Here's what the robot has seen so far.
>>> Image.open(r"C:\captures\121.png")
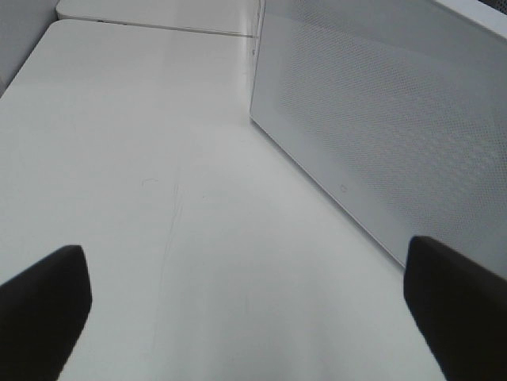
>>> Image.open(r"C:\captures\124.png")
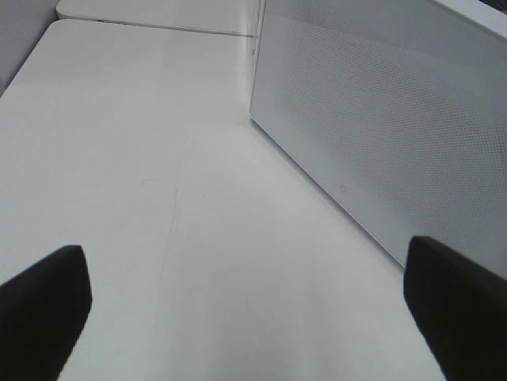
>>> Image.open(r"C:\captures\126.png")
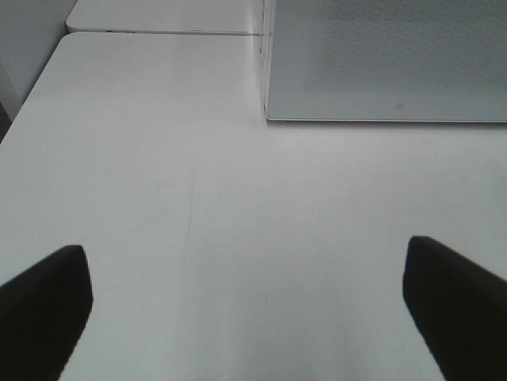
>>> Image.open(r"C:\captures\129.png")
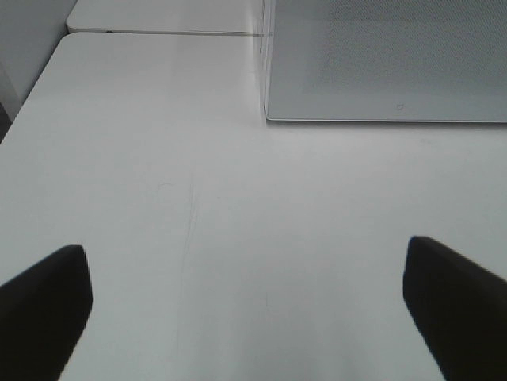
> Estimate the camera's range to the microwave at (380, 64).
Approximately 18.1 inches.
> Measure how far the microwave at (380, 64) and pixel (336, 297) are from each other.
Roughly 10.6 inches in a straight line.
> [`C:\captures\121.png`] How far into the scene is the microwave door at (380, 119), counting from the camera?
It's roughly 14.4 inches from the lens.
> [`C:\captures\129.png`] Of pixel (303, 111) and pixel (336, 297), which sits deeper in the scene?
Farther: pixel (303, 111)
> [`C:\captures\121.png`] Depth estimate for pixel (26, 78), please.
Around 22.2 inches.
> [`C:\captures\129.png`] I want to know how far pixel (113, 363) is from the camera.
It's about 13.1 inches away.
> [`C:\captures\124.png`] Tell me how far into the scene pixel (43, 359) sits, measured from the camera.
That's 3.8 inches.
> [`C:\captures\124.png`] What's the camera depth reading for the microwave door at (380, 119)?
The depth is 14.3 inches.
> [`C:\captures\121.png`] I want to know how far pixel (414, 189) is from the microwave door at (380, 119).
It's about 2.8 inches.
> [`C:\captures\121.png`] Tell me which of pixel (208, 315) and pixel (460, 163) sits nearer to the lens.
Looks like pixel (460, 163).
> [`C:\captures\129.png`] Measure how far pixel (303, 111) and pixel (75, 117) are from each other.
It comes to 12.2 inches.
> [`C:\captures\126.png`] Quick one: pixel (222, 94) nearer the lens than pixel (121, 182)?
no
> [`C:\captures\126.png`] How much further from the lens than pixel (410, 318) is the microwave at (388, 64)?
My estimate is 3.8 inches.
